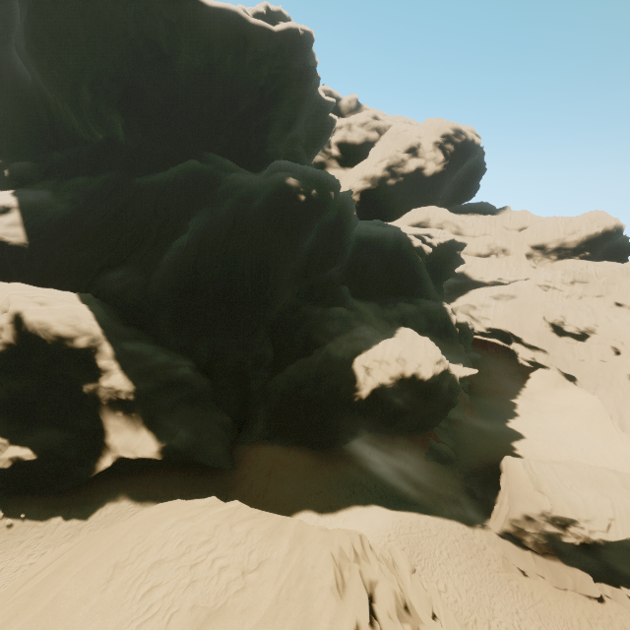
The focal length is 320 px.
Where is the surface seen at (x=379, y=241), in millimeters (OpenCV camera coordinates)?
(8808, -10018, 43031)

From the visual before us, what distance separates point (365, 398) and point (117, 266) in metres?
29.4

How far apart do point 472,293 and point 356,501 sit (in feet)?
183

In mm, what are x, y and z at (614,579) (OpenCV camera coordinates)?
(18645, 16440, 19594)

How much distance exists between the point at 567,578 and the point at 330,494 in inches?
614

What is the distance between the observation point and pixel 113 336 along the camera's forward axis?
88.0 ft

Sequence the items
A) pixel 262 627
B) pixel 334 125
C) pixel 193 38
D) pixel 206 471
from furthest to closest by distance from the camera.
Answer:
pixel 334 125 → pixel 193 38 → pixel 206 471 → pixel 262 627

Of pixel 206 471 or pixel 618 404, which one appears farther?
pixel 618 404

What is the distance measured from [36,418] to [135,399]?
5.87 metres

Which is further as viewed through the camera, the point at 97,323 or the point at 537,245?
the point at 537,245

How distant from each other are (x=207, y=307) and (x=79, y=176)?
24872 millimetres

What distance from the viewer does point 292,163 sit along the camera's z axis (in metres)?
37.2

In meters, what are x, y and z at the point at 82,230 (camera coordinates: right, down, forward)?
(-25.15, -9.09, 34.03)

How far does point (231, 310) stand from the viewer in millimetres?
32750

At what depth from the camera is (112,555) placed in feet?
26.5

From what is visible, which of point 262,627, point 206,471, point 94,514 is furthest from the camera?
point 206,471

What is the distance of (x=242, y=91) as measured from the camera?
40250 millimetres

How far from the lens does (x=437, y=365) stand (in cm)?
2750

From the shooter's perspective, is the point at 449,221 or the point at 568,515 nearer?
the point at 568,515

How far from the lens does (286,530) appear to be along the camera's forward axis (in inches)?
392

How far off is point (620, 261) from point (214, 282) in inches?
3522

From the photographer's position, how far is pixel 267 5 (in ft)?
145

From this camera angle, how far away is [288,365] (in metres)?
32.3
